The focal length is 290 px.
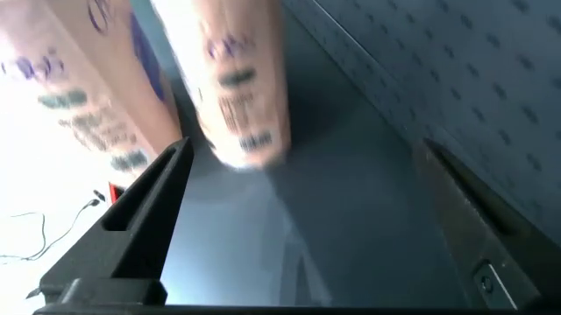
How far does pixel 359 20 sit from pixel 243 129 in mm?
192

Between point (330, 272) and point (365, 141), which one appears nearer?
point (330, 272)

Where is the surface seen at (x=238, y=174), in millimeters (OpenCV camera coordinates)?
(-41, 16, 280)

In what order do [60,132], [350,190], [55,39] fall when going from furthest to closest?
[350,190] → [60,132] → [55,39]

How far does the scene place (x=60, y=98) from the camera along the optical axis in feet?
0.573

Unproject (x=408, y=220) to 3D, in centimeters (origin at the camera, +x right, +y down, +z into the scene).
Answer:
(11.8, 5.7, 26.2)

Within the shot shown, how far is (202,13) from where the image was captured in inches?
6.18

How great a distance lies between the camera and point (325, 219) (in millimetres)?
257

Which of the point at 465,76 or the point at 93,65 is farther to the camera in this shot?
the point at 465,76

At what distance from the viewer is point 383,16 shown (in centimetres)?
29.2

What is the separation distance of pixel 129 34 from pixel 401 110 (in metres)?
0.268

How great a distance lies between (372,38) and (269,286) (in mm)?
273

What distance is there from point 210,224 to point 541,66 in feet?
0.911

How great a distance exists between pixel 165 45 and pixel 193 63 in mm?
259

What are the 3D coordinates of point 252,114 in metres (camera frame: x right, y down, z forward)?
(-0.023, -0.037, 0.240)

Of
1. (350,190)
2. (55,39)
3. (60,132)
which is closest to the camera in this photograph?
(55,39)

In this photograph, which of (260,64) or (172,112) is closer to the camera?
(260,64)

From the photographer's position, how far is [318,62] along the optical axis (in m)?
0.371

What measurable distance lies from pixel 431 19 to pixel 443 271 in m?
0.221

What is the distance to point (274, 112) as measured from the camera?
9.82 inches

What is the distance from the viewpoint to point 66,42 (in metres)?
0.155

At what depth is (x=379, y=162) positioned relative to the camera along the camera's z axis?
291mm

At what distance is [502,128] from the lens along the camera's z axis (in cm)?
22.8
